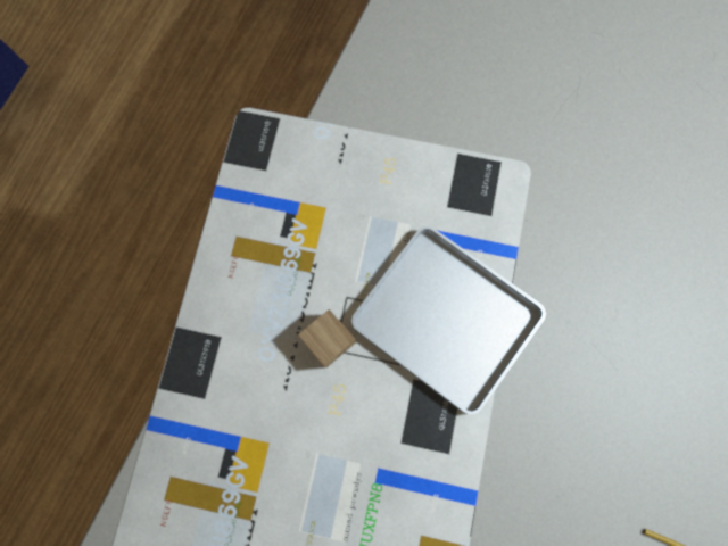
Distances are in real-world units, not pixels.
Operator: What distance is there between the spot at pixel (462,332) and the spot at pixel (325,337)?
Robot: 12cm
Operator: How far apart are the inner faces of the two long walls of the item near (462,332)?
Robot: 11cm
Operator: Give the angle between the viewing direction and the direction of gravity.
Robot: 12 deg
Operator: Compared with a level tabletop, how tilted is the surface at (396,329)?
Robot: 0 deg
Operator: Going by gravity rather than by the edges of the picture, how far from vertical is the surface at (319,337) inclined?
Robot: 90 deg
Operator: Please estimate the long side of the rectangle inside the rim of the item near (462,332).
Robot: 12cm
